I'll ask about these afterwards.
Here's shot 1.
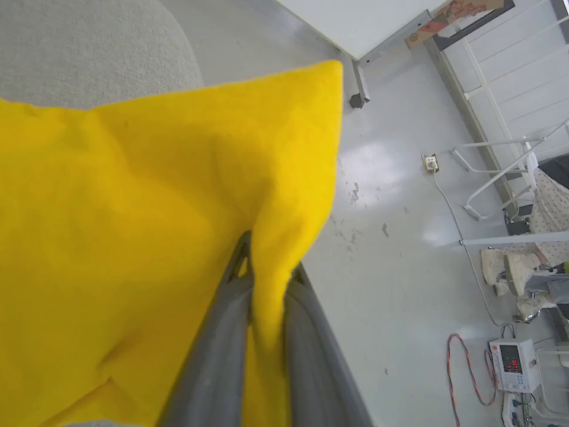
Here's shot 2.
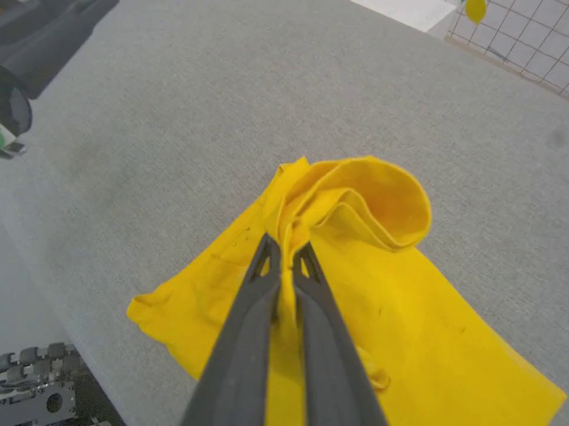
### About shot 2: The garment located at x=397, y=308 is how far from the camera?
approximately 18.3 centimeters

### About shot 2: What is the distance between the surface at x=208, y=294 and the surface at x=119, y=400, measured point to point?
approximately 10.5 centimeters

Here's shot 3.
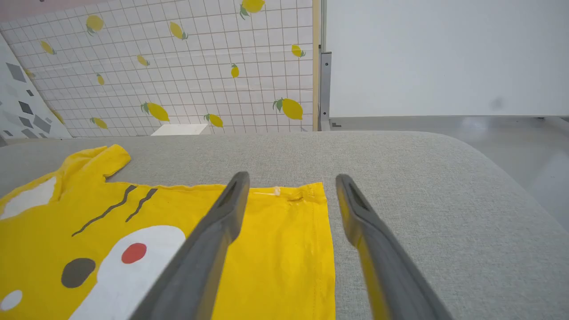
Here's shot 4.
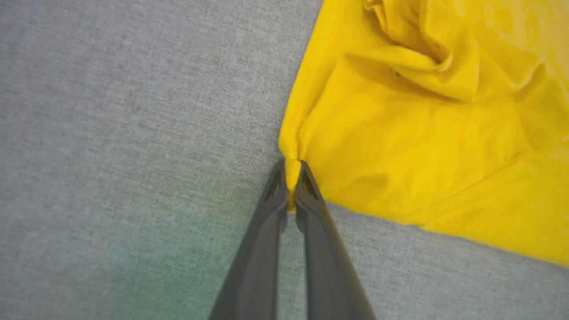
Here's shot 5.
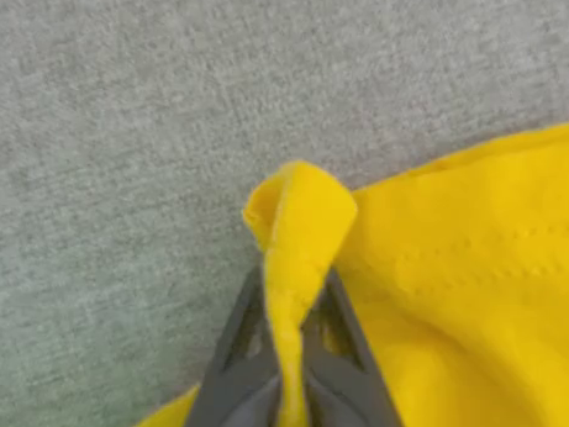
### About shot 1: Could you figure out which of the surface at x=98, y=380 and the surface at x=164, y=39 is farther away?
the surface at x=164, y=39

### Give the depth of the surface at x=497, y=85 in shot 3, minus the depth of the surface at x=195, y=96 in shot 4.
76.9 centimeters

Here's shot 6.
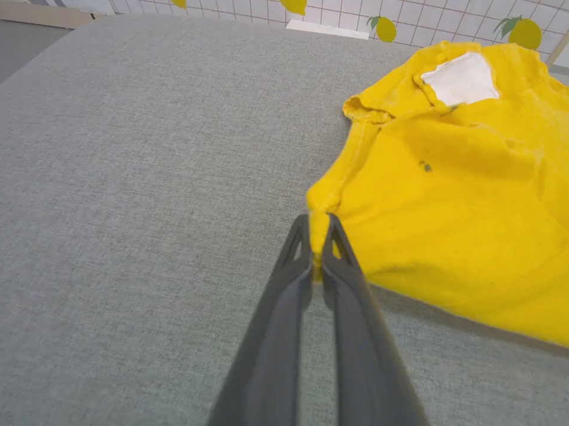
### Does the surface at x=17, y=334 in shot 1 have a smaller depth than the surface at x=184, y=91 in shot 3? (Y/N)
Y

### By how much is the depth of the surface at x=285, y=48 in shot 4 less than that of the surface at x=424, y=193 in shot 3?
15.4 centimeters

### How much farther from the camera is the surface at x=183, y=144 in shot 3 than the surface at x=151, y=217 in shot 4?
29.9 centimeters

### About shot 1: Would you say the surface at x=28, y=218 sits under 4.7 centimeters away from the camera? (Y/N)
N

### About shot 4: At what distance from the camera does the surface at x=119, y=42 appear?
approximately 9.6 centimeters

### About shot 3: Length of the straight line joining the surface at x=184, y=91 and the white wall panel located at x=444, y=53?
approximately 102.0 centimeters

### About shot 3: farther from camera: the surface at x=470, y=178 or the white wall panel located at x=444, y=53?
the white wall panel located at x=444, y=53

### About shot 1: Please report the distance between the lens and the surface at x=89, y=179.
approximately 11.0 centimeters

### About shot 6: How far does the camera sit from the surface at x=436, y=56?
approximately 24.9 centimeters

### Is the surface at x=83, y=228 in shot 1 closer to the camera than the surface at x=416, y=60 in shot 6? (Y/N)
Y

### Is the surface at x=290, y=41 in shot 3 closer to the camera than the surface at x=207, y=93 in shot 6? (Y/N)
N

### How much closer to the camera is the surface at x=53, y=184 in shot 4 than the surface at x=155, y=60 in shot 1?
16.3 centimeters

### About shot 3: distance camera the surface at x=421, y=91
approximately 92.1 centimeters

